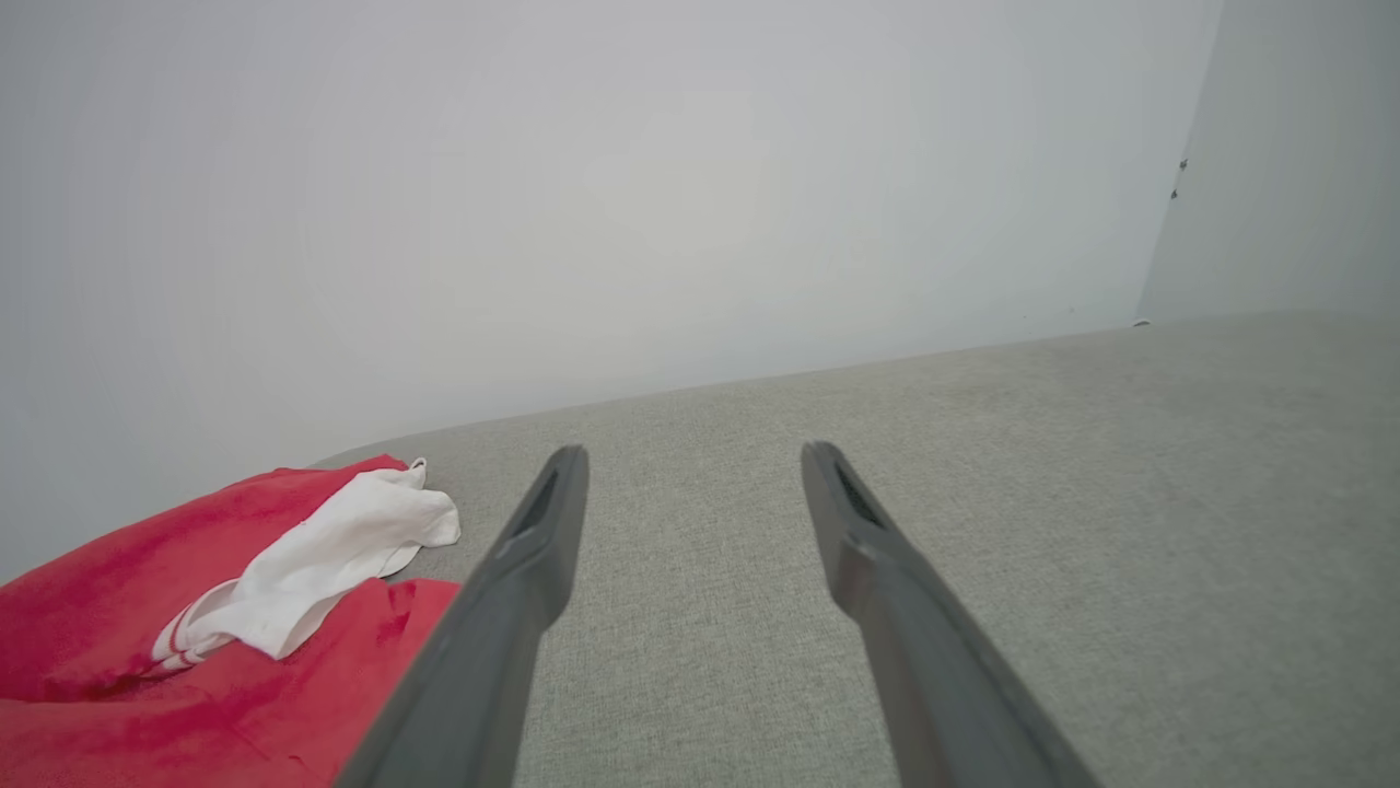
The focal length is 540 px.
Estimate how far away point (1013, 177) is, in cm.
59.5
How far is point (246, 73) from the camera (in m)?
0.440
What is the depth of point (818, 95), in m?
0.525
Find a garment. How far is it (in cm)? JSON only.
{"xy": [219, 613], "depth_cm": 23.9}
